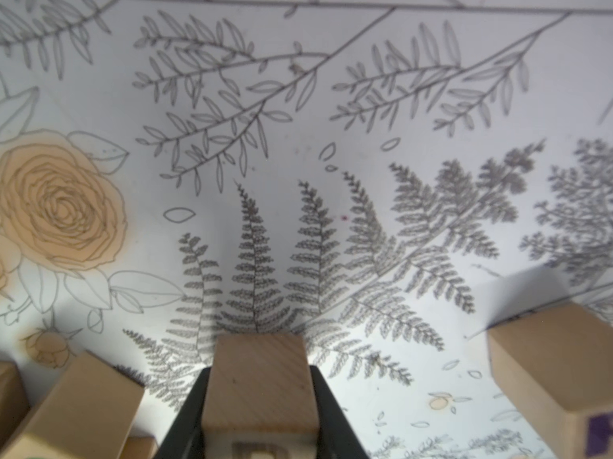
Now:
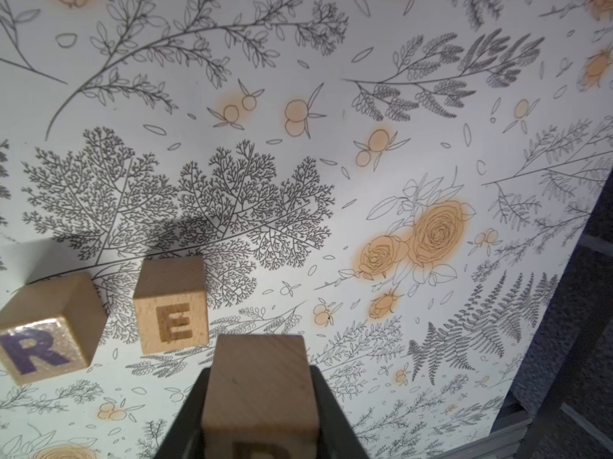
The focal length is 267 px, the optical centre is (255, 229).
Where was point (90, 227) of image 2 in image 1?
[605, 239]
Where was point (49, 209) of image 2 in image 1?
[559, 225]
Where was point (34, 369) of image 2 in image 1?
[605, 450]
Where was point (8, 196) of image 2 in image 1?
[514, 218]
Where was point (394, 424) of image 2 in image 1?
out of view
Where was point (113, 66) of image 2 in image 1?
out of view
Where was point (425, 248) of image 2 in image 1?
out of view
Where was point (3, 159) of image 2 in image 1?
[529, 169]
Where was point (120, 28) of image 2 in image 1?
out of view
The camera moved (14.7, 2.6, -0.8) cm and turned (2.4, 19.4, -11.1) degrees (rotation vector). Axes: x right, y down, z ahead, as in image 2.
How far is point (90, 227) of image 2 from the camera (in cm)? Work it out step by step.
Match in image 1: (605, 239)
Lens distortion: small
With the camera's turn undone = (605, 239) rotated by (-2.4, -19.4, 11.1) degrees = (425, 288)
Disparity in x = 425 - 90 = 335 px
Pixels from centre = 425 - 255 = 170 px
Depth = (focal length * move right - pixels from centre * move ahead) / disparity = (267 * 14.7 - 170 * (-0.8)) / 335 = (3924.9 - (-136)) / 335 = 4060.9 / 335 = 12.1 cm
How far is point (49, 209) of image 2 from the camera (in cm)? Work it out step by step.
Match in image 1: (559, 225)
Lens distortion: small
With the camera's turn undone = (559, 225) rotated by (-2.4, -19.4, 11.1) degrees = (402, 273)
Disparity in x = 402 - 49 = 353 px
Pixels from centre = 402 - 255 = 147 px
Depth = (focal length * move right - pixels from centre * move ahead) / disparity = (267 * 14.7 - 147 * (-0.8)) / 353 = (3924.9 - (-117.6)) / 353 = 4042.5 / 353 = 11.5 cm
